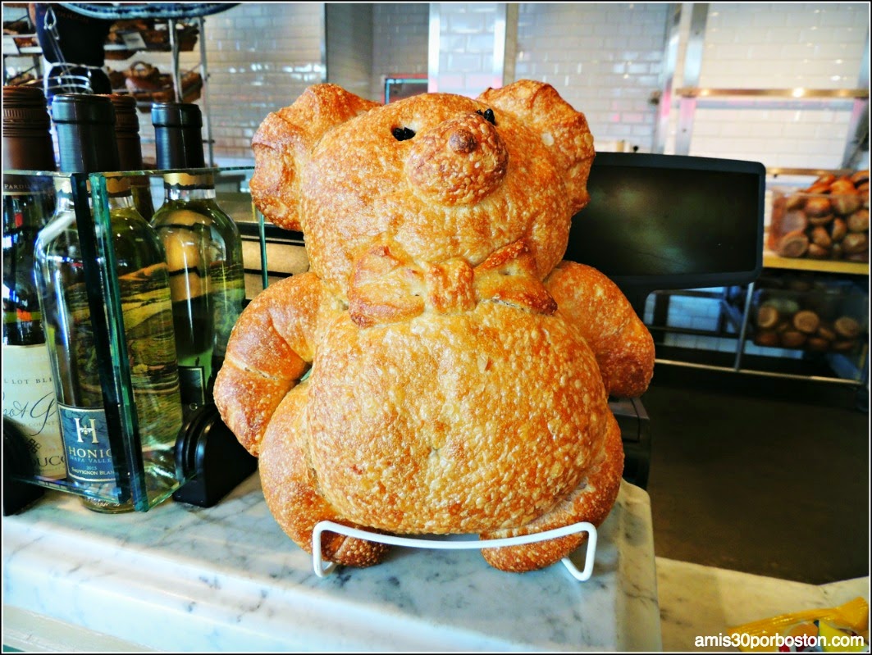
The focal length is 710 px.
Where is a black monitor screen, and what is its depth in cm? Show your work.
Pixel: (670, 220)
Endpoints: (572, 220), (761, 220)
Size in the image = 761 − 572 = 189 px
Physical size ≈ 16.4 cm
Distance from the camera = focal length × physical size ÷ size in the image = 710 × 16.4 ÷ 189 = 61.6 cm
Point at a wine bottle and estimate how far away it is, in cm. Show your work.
Pixel: (137, 320)
Endpoints: (78, 94), (130, 509)
Size in the image = √((130 − 78)² + (509 − 94)²) = 418 px
Physical size ≈ 31.1 cm
Distance from the camera = focal length × physical size ÷ size in the image = 710 × 31.1 ÷ 418 = 52.8 cm
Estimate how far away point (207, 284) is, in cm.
60.4
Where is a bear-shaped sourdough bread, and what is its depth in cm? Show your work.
Pixel: (431, 328)
Endpoints: (413, 97), (448, 529)
Size in the image = √((448 − 413)² + (529 − 97)²) = 433 px
Physical size ≈ 26.6 cm
Distance from the camera = focal length × physical size ÷ size in the image = 710 × 26.6 ÷ 433 = 43.6 cm
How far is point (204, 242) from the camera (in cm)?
59.2
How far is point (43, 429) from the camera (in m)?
0.56
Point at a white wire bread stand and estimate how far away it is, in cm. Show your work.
Pixel: (456, 544)
Endpoints: (312, 542), (595, 547)
Size in the image = √((595 − 312)² + (547 − 542)²) = 283 px
Physical size ≈ 18.4 cm
Distance from the camera = focal length × physical size ÷ size in the image = 710 × 18.4 ÷ 283 = 46.2 cm
